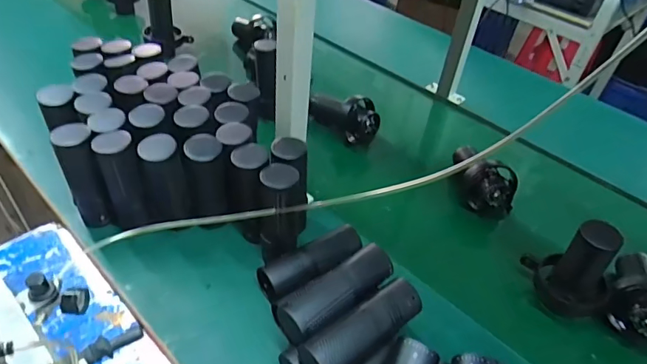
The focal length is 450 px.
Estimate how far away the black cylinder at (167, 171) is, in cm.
68.1
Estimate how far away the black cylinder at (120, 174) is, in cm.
66.9
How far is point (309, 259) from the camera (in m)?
0.642
